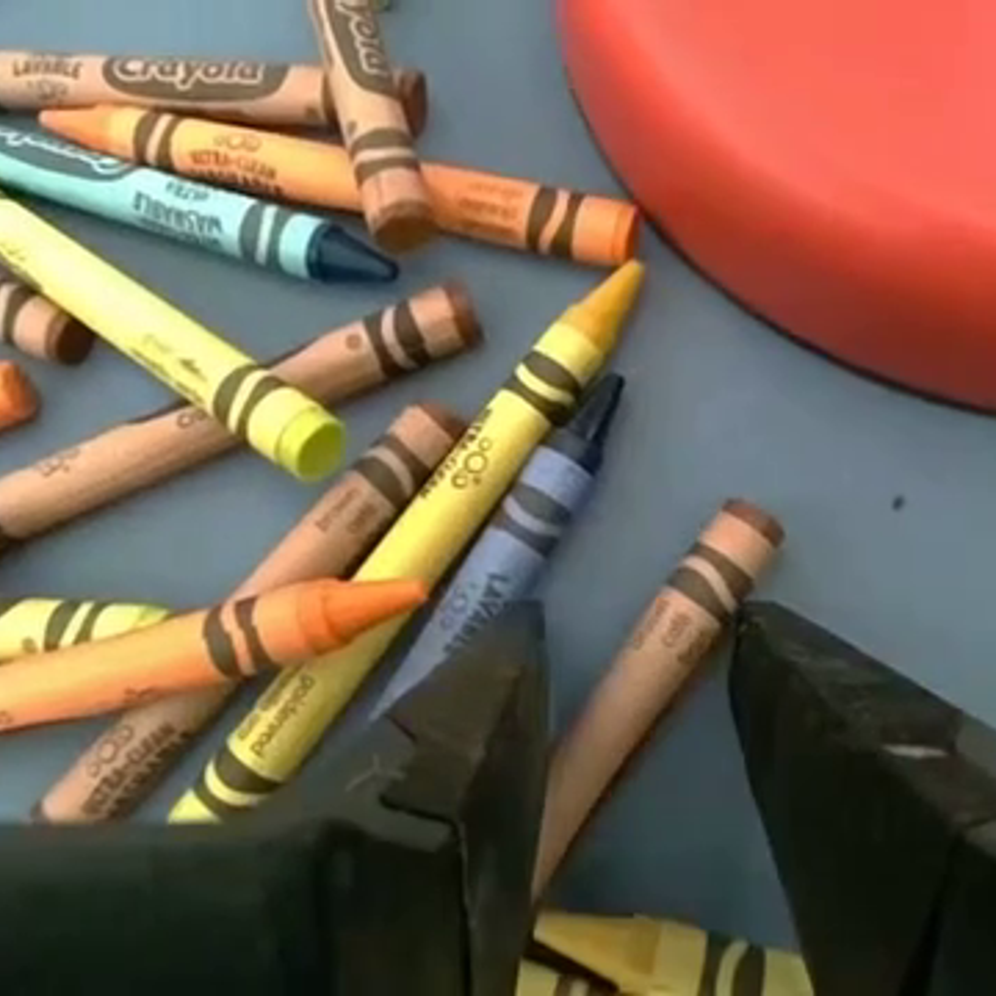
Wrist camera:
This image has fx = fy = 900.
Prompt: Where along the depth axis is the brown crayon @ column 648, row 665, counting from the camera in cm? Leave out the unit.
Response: 10.3

